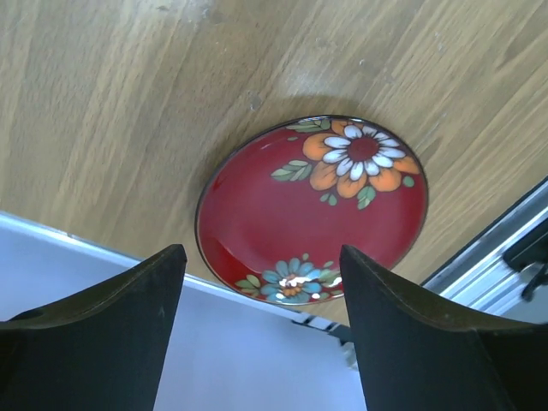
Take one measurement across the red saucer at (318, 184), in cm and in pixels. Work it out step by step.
Physical size ≈ 15.4 cm
Opposite edges: (209, 265), (412, 152)
Apparent size = √((412 - 209)² + (265 - 152)²) = 232 px
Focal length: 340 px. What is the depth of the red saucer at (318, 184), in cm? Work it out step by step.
Distance = focal length × physical size / apparent size = 340 × 15.4 / 232 = 22.6 cm
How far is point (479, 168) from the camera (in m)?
0.240
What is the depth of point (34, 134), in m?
0.189
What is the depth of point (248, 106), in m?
0.194
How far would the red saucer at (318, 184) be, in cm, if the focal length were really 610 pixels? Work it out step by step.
Distance = focal length × physical size / apparent size = 610 × 15.4 / 232 = 40.5 cm
